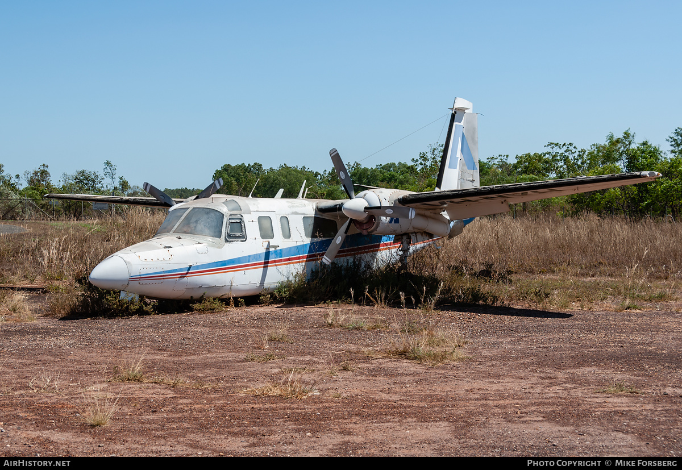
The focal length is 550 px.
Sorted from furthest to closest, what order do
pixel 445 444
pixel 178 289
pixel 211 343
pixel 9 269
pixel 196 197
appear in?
pixel 9 269 → pixel 196 197 → pixel 178 289 → pixel 211 343 → pixel 445 444

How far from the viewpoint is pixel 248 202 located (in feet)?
42.6

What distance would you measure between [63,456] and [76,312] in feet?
26.9

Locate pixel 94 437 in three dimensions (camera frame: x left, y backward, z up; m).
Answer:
(2.01, -4.45, -1.65)

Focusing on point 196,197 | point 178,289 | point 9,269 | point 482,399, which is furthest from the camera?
point 9,269

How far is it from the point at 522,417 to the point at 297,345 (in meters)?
4.29

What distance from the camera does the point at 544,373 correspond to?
6.75 m

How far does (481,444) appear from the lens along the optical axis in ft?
14.0

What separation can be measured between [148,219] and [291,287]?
10279 mm

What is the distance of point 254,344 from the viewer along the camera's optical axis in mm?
8633

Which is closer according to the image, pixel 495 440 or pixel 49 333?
pixel 495 440

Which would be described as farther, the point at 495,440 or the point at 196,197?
the point at 196,197

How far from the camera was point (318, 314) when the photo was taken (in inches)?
458

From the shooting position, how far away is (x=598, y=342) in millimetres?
8578

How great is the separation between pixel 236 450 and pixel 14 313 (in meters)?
9.30

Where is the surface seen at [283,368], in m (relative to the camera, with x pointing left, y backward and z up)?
(0.73, -7.03, -1.72)

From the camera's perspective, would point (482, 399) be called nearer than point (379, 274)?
Yes

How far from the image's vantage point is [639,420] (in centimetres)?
482

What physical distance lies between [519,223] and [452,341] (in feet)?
60.2

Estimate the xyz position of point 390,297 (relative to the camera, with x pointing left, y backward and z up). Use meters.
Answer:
(-1.21, -13.45, -1.54)

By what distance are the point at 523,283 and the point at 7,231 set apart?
21776 mm

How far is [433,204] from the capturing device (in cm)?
1407

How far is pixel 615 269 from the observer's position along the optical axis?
1845 centimetres
